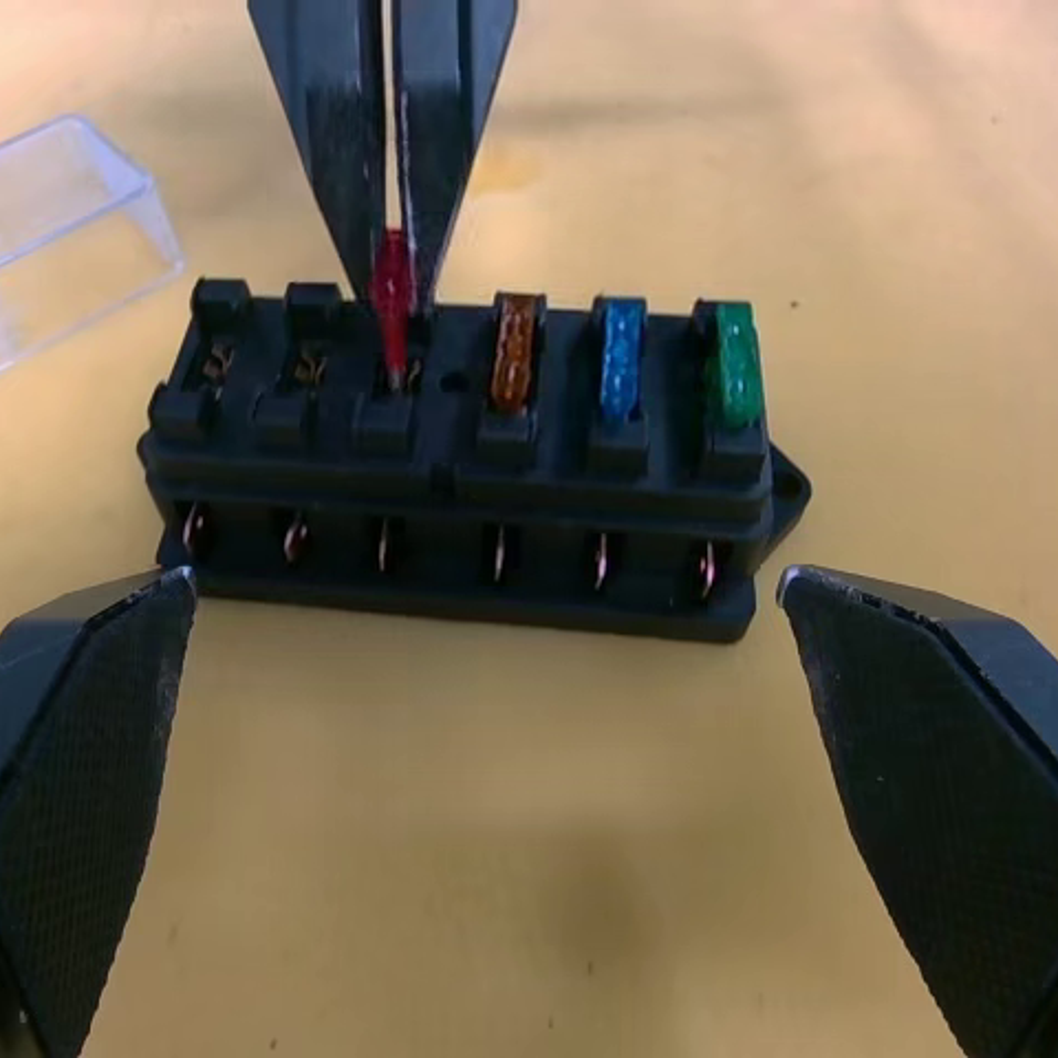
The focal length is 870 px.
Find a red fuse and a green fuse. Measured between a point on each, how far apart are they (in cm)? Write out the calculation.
Red fuse: at (391, 292), depth ≈ 12.4 cm
Green fuse: at (739, 391), depth ≈ 11.9 cm
Offset across the image ≈ 5.0 cm
Depth offset = 12.4 - 11.9 = 0.5 cm
Straight-line distance = sqrt(offset across the image^2 + depth offset^2) = sqrt(5.0^2 + 0.5^2) = 5.0 cm
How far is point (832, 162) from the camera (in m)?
0.20
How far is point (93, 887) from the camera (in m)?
0.07
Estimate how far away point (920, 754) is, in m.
0.07
